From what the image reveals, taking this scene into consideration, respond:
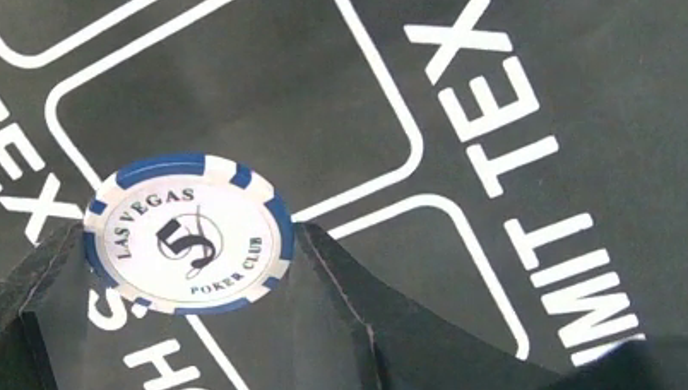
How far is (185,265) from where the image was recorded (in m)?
0.141

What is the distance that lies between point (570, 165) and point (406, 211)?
0.046 m

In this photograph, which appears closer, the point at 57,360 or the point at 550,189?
the point at 57,360

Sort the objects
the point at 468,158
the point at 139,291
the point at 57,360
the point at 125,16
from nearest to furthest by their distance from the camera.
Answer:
1. the point at 57,360
2. the point at 139,291
3. the point at 125,16
4. the point at 468,158

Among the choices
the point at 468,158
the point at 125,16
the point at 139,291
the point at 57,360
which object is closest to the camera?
the point at 57,360

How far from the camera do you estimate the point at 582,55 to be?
20.1 centimetres

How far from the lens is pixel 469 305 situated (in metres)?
0.241

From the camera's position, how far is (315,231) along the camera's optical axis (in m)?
0.138

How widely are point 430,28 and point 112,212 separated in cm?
10.2

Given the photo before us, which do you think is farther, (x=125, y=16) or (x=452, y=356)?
(x=125, y=16)

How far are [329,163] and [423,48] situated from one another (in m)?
0.042

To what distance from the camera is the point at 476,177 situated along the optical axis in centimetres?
21.9

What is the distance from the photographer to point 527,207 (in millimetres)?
224

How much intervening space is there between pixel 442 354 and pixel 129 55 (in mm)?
145

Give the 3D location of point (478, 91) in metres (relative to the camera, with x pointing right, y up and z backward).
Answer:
(0.035, 0.028, -0.206)

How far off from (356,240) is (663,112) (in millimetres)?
88

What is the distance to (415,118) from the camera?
0.210m

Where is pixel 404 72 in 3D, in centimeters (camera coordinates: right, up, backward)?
(1.5, 3.3, -20.3)

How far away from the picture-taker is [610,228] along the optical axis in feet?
0.746

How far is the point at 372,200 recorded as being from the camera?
0.223 m

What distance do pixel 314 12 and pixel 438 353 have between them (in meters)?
0.128

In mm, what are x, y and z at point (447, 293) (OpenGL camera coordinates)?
(30, -30, -239)

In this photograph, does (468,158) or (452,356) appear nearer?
(452,356)
